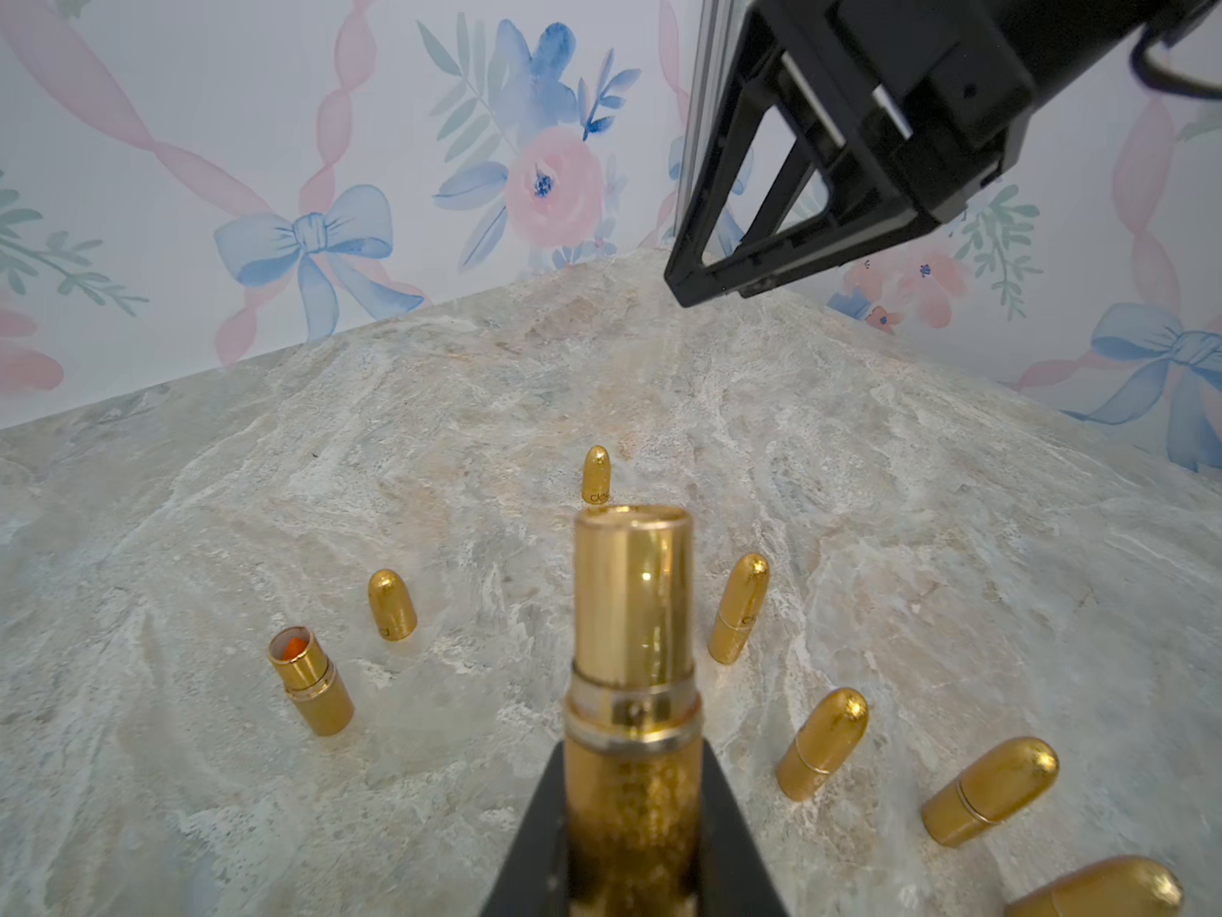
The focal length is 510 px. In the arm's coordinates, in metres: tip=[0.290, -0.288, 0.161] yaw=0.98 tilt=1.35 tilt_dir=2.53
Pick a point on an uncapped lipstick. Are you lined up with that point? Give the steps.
Uncapped lipstick: at (311, 682)
Where the gripper would land if it went straight down: (633, 755)
Offset right in the image ≈ -0.125 m
Offset up in the image ≈ 0.068 m
Image right, in the arm's axes = (cos(yaw), sin(yaw)) = (cos(0.98), sin(0.98)) = (0.557, 0.830)
Image up, in the arm's axes = (-sin(yaw), cos(yaw)) = (-0.830, 0.557)
Move = offset right * image right + offset up * image up = -0.125 * (0.557, 0.830) + 0.068 * (-0.830, 0.557) = (-0.126, -0.066) m
Goal = tip + move = (0.290, -0.288) + (-0.126, -0.066) = (0.164, -0.354) m
Length of the move = sqrt((-0.126)^2 + (-0.066)^2) = 0.142 m
Lined up (within 0.02 m)? 0.142 >= 0.02, so no
